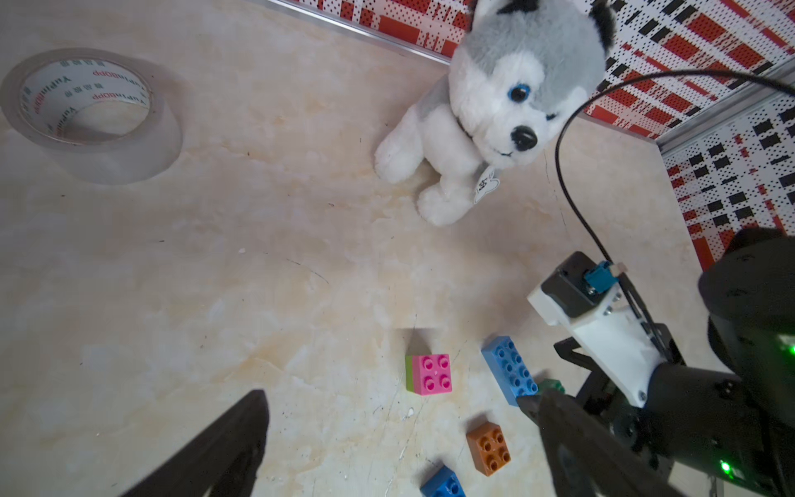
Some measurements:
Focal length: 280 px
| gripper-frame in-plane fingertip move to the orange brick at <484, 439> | 8.2 cm to the right; 19.7 cm down |
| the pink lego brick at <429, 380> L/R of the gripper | right |
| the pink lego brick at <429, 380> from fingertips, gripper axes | 2.5 cm to the right; 12.8 cm down; 11.2 cm forward |
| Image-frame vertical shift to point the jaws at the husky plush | up |
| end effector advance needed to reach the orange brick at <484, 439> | 10.3 cm |
